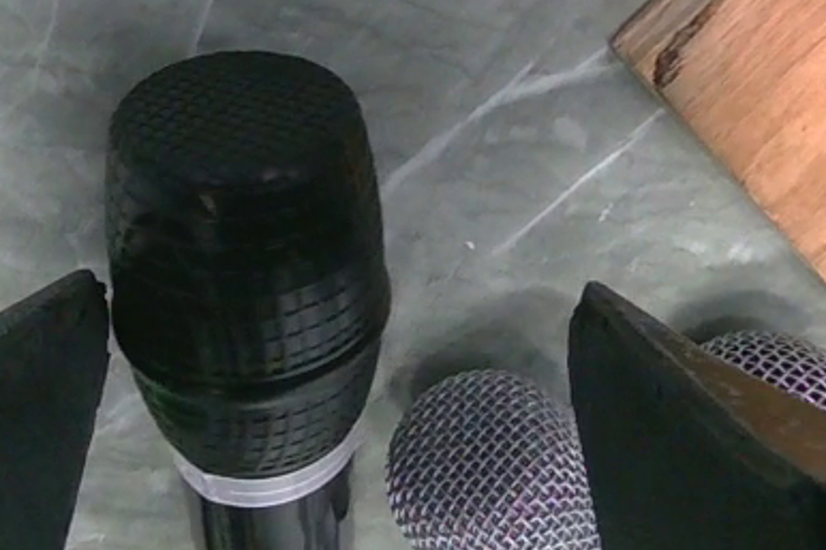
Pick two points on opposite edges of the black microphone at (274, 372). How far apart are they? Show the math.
Physical size ≈ 3.7 cm
Endpoints: (137, 383), (374, 365)
Apparent size = √((374 − 137)² + (383 − 365)²) = 238 px
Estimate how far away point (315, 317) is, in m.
0.14
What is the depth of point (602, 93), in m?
0.18
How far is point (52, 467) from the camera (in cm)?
12.2
